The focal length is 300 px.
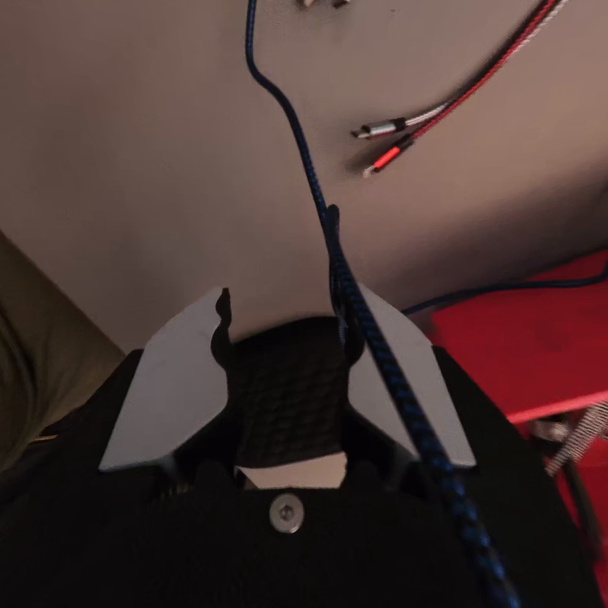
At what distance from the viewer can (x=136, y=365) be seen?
0.08m

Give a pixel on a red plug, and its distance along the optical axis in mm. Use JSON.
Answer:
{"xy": [385, 156], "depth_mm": 163}

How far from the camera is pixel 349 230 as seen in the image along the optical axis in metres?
0.19

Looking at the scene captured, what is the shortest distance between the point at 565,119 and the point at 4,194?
34.3 cm

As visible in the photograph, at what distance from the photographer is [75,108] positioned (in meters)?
0.17

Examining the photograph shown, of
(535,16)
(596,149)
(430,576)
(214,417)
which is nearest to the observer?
(430,576)

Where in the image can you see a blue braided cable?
(369, 336)

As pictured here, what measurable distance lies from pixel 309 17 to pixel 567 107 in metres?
0.13

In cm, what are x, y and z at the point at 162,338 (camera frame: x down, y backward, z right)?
(1.1, -9.5, -4.7)

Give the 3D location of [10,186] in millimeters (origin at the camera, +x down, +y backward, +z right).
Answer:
(-81, -195, -203)

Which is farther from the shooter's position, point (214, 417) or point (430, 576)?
point (214, 417)

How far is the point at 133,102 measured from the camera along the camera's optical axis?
16.7cm

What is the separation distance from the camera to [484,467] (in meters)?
0.06

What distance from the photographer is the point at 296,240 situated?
0.20m

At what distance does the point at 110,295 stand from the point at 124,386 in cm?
18.7

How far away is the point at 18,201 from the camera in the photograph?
199 mm

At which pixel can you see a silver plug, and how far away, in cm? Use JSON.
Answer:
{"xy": [381, 130], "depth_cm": 15.7}

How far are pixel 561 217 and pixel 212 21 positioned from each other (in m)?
0.21

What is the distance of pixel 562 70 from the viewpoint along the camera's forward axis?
147mm

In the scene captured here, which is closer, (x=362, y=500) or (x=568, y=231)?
(x=362, y=500)
